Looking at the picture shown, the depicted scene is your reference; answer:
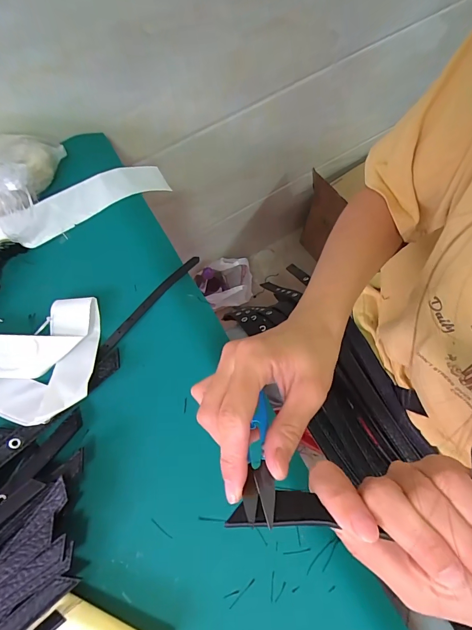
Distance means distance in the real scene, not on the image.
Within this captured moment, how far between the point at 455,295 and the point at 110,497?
0.36 m

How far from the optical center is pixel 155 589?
0.32 metres

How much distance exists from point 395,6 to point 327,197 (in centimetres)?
38.5

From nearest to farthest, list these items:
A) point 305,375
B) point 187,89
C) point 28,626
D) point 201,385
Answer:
point 305,375
point 201,385
point 28,626
point 187,89

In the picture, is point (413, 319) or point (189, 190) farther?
point (189, 190)

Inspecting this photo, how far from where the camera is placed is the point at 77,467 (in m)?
0.33

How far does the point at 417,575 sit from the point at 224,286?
920 millimetres

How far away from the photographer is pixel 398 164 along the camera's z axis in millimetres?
331

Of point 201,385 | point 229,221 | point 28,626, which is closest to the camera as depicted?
point 201,385

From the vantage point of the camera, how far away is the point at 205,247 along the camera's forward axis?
3.177ft

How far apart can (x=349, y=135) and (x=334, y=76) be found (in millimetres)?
252

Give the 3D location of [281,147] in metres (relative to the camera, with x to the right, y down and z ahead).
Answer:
(0.108, -0.397, 0.819)

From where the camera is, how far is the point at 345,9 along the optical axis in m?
0.59

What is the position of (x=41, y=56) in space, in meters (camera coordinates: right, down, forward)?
(-0.237, -0.315, 0.422)

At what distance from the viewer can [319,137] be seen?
0.86 metres

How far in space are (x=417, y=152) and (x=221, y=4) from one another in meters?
0.35

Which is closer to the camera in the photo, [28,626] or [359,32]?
[28,626]

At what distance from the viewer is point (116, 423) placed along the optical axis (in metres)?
0.37

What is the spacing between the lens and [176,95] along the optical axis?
533mm

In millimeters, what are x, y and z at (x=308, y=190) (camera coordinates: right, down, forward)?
(224, -386, 1070)

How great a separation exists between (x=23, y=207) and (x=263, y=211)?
70.5cm

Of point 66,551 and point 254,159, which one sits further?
point 254,159

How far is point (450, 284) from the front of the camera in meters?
0.26
